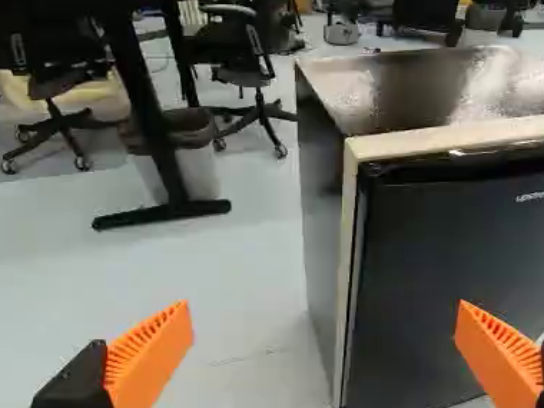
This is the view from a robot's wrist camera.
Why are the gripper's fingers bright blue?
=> They're orange, not blue.
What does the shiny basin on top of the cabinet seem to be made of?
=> Metal, perhaps stainless steel
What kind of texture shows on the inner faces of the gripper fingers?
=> Parallel ridges
Which is nearest the camera out of the small black fridge near column 484, row 271 and point column 205, row 392?
=> the small black fridge near column 484, row 271
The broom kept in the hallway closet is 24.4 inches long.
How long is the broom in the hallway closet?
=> 24.4 inches
Point column 327, row 268 — depth in cm?
=> 64.8 centimetres
